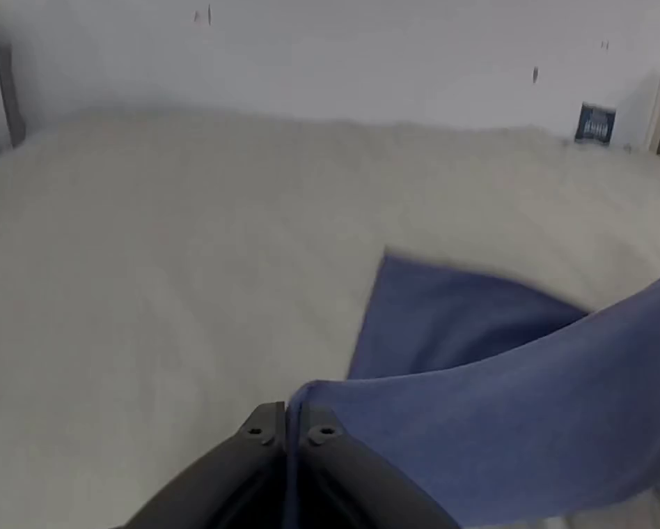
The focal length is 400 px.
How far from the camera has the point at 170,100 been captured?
3.202 ft

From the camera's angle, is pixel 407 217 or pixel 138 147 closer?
pixel 407 217

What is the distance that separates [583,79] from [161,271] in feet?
4.420

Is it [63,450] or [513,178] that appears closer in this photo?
[63,450]

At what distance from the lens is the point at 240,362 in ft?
1.110

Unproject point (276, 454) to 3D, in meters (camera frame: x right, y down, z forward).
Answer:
(-0.012, 0.046, 0.088)

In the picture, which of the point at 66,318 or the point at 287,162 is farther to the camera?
the point at 287,162

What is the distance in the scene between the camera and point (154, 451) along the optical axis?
260mm

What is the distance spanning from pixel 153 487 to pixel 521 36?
1.295m

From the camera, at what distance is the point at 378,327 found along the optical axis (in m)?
0.385

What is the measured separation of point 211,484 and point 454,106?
1188 millimetres

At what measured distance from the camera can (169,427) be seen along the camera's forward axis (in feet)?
0.911

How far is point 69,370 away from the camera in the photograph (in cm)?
29.8

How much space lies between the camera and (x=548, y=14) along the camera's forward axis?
0.914 metres

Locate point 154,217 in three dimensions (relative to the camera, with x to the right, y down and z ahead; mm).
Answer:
(-240, -63, 503)

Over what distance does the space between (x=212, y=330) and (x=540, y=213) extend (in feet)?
1.854

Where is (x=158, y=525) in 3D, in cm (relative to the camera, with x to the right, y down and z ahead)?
(-2.9, 4.7, 5.6)

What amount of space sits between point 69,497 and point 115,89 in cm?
106.6

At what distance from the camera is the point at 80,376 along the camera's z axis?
0.296 meters

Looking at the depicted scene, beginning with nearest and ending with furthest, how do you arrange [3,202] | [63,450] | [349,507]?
[349,507] → [63,450] → [3,202]

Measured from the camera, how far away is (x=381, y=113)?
106.5 cm

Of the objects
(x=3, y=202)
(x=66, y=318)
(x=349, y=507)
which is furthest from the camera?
(x=3, y=202)

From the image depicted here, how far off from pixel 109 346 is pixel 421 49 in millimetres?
1031
